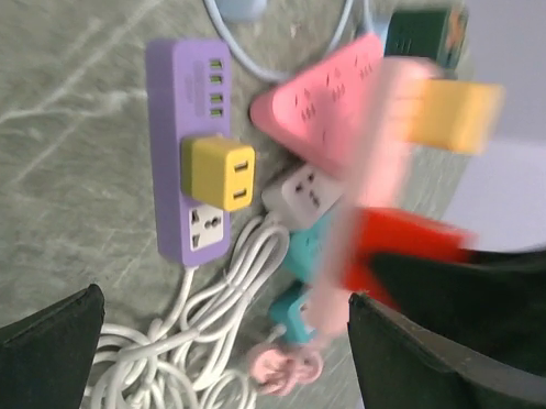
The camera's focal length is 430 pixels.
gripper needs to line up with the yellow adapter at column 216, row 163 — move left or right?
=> left
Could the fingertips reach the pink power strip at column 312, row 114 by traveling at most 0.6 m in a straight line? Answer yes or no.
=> yes
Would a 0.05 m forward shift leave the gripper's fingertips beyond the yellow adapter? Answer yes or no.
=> no
